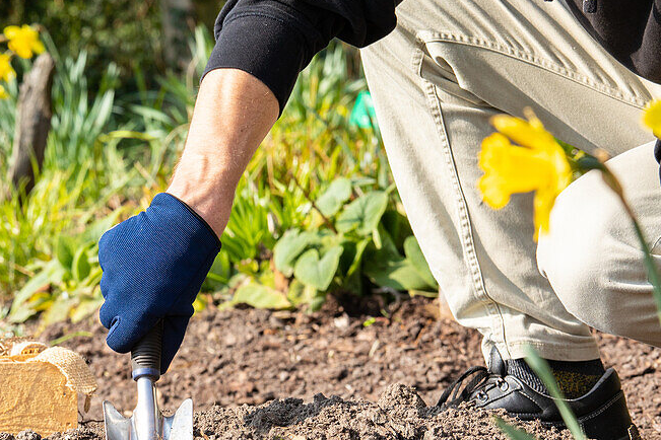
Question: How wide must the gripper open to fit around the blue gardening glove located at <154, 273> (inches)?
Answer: approximately 3.3 inches

